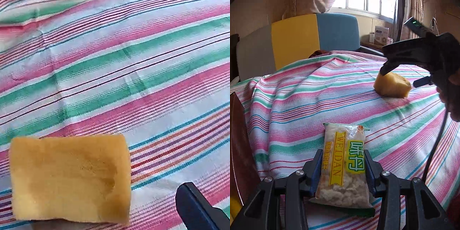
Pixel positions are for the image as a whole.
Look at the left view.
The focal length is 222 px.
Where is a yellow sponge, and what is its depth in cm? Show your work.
Pixel: (70, 179)
Opposite edges: (69, 136), (69, 221)
Apparent size = 221 − 136 = 85 px
Physical size ≈ 5.1 cm
Depth = focal length × physical size / apparent size = 222 × 5.1 / 85 = 13.3 cm
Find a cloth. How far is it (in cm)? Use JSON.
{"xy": [192, 82], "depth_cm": 18.5}
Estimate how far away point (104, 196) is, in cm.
12.1
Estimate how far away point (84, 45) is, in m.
0.24
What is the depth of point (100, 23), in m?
0.25
